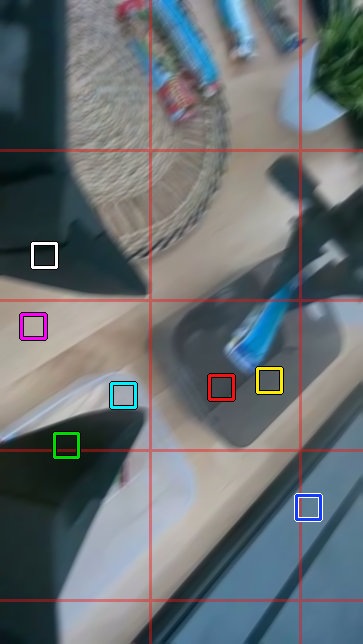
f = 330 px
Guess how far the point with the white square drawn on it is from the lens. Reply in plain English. The camera is separated from the point with the white square drawn on it by 2.5 inches.
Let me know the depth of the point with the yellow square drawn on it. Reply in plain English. The depth at the point with the yellow square drawn on it is 15.2 inches.
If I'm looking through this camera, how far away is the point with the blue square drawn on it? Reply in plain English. In this image, the depth of the point with the blue square drawn on it is roughly 64.7 inches.
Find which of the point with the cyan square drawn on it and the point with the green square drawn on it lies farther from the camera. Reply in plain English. Measured from the camera, the farther of the point with the cyan square drawn on it and the point with the green square drawn on it is the point with the cyan square drawn on it.
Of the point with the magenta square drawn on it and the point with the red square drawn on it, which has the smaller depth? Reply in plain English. Comparing the point with the magenta square drawn on it with the point with the red square drawn on it, the nearer to the camera is the point with the magenta square drawn on it.
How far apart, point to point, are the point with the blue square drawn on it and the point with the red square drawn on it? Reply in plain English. Measured point to point, the point with the blue square drawn on it and the point with the red square drawn on it are 64.4 inches apart.
